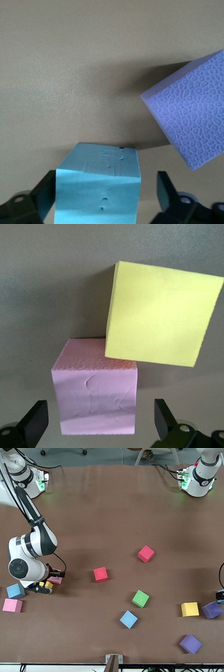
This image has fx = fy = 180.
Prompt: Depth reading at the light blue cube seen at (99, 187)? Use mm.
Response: 129

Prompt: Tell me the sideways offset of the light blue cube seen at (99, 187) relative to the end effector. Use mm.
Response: left by 4

